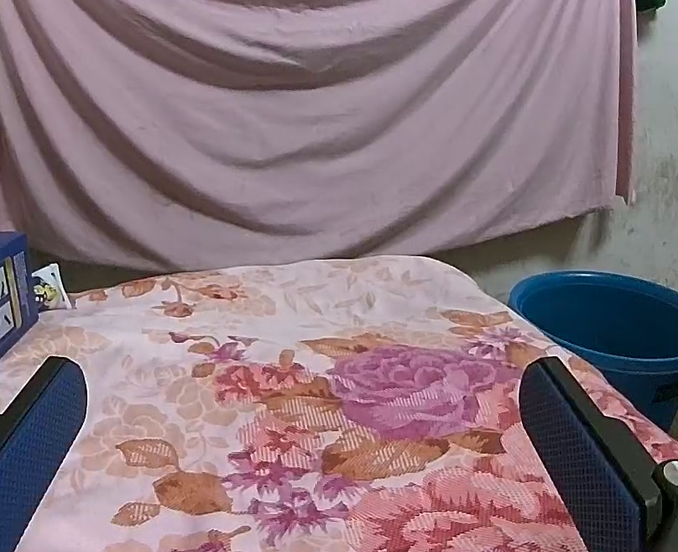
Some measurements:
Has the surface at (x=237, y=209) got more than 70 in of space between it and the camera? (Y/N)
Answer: N
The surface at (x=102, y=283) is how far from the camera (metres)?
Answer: ~1.326 m
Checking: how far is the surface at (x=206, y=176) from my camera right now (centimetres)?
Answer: ~117.6 cm
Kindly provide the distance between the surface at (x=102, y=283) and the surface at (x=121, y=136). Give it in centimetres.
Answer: ~44.4 cm
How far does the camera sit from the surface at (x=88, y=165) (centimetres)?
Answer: ~110.0 cm
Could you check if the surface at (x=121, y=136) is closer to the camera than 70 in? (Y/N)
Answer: Y
